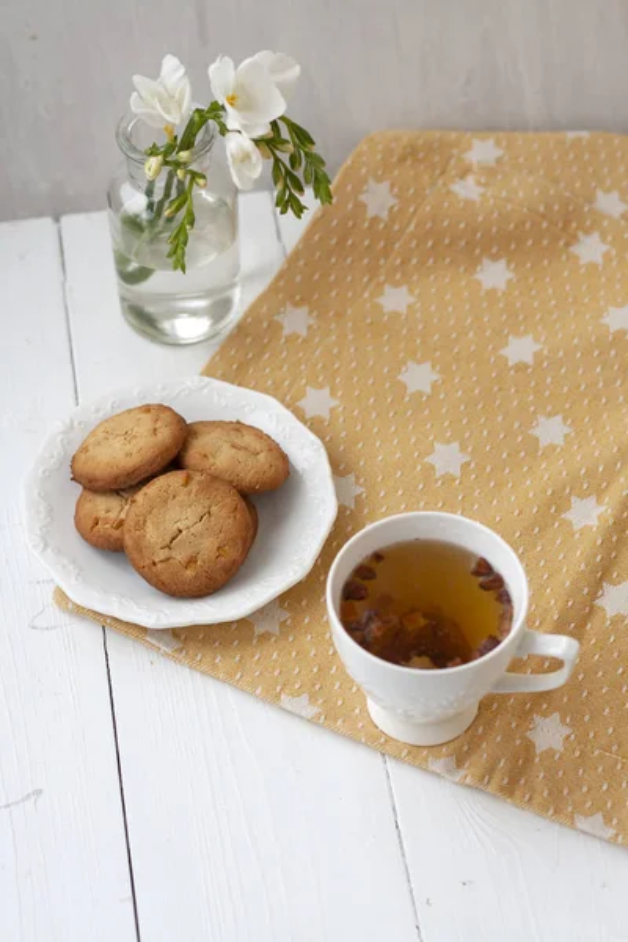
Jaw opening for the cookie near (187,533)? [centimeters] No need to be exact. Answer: The true width of the cookie near (187,533) is 7 centimeters.
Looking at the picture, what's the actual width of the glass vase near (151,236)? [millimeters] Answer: Edge to edge, the glass vase near (151,236) spans 71 millimeters.
